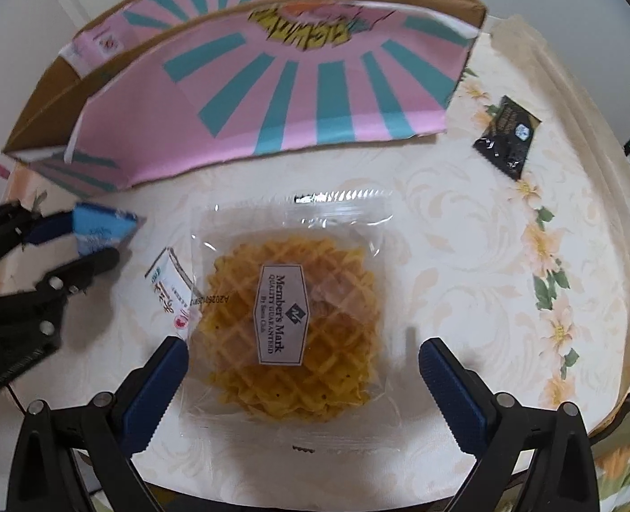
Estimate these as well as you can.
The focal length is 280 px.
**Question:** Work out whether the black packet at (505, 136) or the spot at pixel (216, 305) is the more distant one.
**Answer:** the black packet at (505, 136)

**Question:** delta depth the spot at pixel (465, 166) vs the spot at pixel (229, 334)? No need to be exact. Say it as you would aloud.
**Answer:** five centimetres

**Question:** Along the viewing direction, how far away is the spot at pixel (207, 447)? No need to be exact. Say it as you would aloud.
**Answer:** twelve centimetres

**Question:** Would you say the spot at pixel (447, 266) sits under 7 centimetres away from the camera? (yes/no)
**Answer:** no

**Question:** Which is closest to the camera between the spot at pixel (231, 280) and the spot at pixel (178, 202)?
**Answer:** the spot at pixel (231, 280)

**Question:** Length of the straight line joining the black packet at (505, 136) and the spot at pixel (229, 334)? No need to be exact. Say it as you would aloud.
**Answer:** twenty-two centimetres

